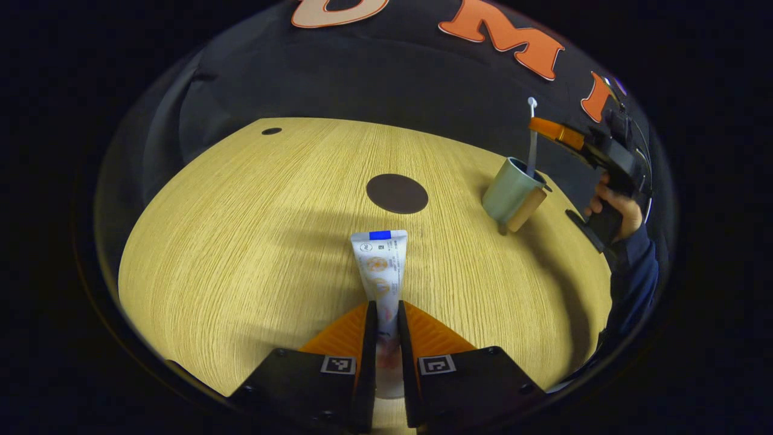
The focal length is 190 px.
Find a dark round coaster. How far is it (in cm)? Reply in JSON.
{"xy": [396, 193], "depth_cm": 28.6}
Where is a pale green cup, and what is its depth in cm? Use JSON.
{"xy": [511, 193], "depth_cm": 24.6}
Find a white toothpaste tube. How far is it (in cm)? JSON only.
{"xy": [381, 260], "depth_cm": 12.9}
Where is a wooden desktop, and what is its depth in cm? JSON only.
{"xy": [241, 241], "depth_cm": 17.5}
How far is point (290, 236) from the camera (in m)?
0.20
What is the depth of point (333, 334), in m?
0.09
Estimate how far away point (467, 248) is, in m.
0.23
